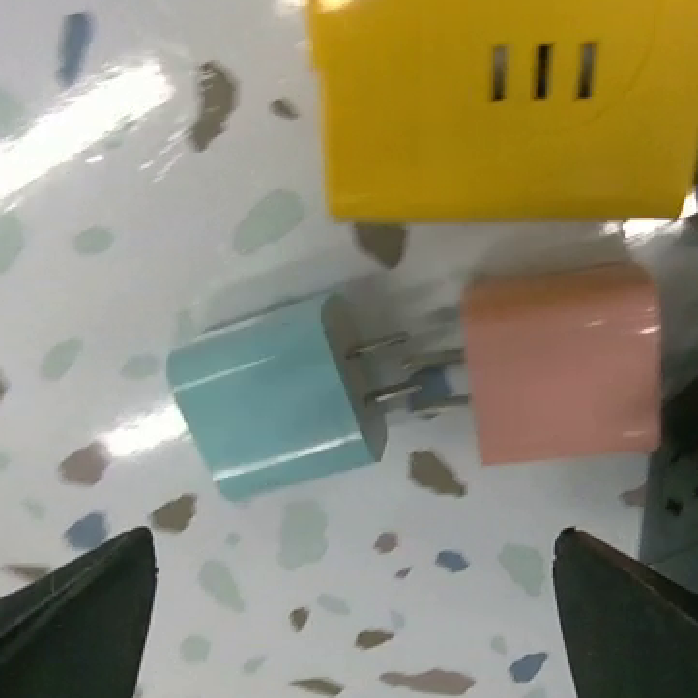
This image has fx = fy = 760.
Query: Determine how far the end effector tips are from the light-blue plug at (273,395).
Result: 48 millimetres
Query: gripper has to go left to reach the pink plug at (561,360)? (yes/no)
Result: no
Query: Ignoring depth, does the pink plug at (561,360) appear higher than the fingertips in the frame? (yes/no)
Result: yes
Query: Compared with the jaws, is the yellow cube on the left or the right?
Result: right
